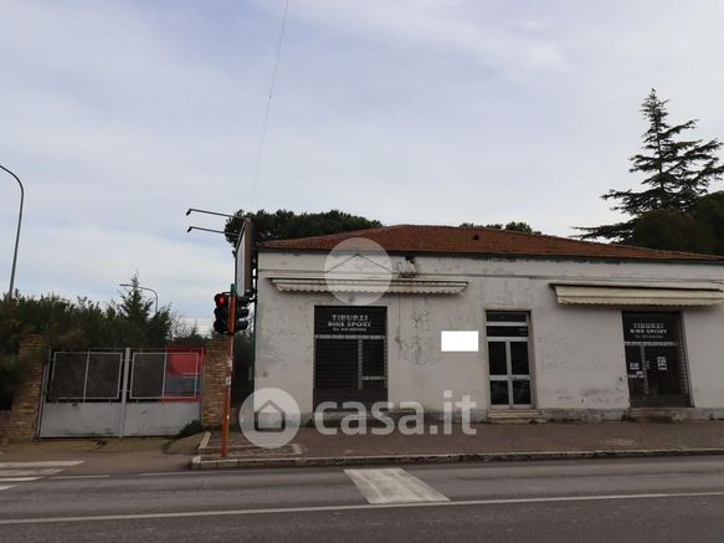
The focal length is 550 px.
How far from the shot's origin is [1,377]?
13.6m

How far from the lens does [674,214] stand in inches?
1023

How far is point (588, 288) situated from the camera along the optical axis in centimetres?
1730

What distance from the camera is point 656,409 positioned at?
1694 centimetres

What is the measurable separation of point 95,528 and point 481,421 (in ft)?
40.3

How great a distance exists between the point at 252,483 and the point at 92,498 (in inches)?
87.4

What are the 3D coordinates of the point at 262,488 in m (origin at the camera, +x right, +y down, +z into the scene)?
(-1.43, 3.13, 7.86)

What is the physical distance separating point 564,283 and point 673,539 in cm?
1286

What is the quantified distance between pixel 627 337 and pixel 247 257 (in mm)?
12283

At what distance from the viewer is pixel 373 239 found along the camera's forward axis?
1785cm

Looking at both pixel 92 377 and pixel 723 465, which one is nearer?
pixel 723 465

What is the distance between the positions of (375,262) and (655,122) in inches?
1219

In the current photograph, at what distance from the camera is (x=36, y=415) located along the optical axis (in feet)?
45.7

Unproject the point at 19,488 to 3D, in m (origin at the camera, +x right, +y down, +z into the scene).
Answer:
(-5.05, 3.21, 8.02)

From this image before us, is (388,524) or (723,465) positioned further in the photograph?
(723,465)

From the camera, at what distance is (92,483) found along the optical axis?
27.9 ft

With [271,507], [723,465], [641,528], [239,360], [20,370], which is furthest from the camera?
[239,360]

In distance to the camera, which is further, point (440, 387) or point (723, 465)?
point (440, 387)

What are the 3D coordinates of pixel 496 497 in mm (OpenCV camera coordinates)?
(1709, 2884, 6976)

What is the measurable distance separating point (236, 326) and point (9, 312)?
6978mm

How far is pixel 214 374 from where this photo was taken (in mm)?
14855

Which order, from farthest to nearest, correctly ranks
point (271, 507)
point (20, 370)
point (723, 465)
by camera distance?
point (20, 370) > point (723, 465) > point (271, 507)

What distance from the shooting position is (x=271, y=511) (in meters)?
6.30
